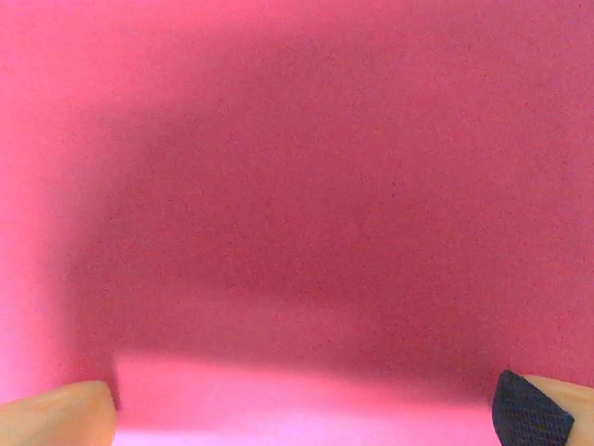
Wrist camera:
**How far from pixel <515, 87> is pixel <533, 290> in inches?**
1.7 inches or so.

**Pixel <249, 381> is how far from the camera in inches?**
Roughly 3.8 inches from the viewpoint.

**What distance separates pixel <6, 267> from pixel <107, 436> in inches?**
Roughly 1.7 inches.

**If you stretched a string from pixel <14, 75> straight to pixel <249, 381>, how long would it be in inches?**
My estimate is 3.1 inches.

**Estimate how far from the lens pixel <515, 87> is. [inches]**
It's roughly 3.3 inches from the lens.

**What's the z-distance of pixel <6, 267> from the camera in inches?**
Close to 3.6 inches.

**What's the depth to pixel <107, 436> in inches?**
It's roughly 3.5 inches from the lens.

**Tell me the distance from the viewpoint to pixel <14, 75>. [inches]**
It's 3.3 inches away.

